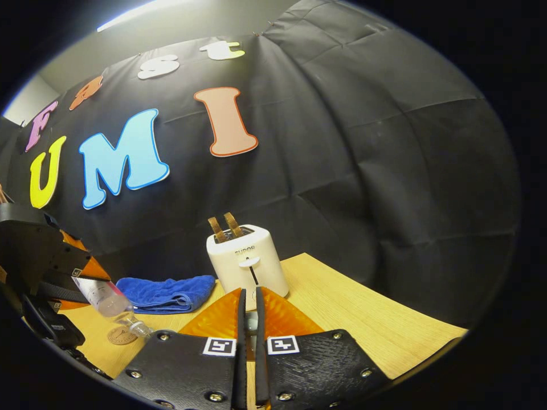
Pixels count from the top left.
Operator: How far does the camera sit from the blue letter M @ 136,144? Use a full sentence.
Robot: The distance from the camera to the blue letter M @ 136,144 is 46.1 cm.
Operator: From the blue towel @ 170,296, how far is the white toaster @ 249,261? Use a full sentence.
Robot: The blue towel @ 170,296 and the white toaster @ 249,261 sit about 24.4 cm from each other.
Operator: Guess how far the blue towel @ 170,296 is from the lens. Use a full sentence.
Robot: Looking through the camera, the blue towel @ 170,296 is about 35.7 cm away.
